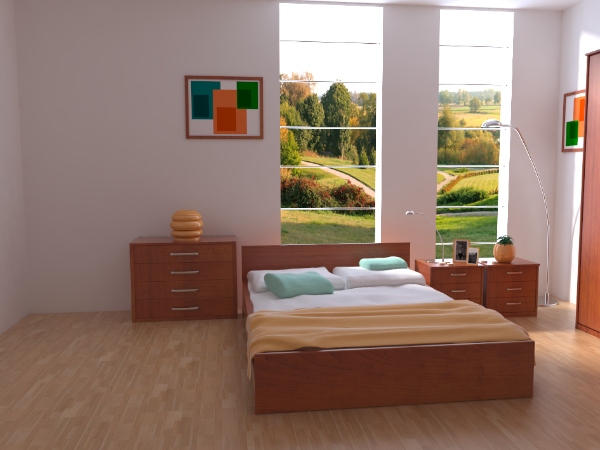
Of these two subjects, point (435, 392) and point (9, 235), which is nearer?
point (435, 392)

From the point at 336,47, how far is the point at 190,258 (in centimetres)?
370

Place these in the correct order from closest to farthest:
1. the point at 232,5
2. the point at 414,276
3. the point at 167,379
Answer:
1. the point at 167,379
2. the point at 414,276
3. the point at 232,5

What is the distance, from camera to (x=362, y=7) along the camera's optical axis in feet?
15.8

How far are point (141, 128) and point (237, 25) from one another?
1160 mm

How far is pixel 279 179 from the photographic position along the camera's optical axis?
15.9ft

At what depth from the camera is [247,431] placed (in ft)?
8.27

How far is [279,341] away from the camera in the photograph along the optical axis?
2791 mm

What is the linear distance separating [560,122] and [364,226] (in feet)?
8.91

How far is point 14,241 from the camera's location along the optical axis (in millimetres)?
4372

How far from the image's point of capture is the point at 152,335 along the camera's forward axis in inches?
159

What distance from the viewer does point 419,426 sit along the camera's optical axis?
2.57 metres

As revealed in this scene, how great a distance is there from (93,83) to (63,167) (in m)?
0.73

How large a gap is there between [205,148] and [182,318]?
4.65ft

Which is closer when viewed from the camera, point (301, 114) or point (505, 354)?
point (505, 354)

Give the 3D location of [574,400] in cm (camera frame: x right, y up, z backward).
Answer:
(139, -89, -285)

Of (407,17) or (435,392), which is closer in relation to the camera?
(435,392)

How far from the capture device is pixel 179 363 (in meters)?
3.44

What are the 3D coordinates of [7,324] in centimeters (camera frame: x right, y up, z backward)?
(-217, -74, -421)

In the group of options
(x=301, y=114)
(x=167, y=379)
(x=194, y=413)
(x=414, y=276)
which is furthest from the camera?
(x=301, y=114)

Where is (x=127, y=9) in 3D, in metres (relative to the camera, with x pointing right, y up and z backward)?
(-1.39, 1.74, -4.55)

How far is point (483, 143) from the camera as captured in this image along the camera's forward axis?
6.88 metres

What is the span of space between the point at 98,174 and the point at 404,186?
102 inches
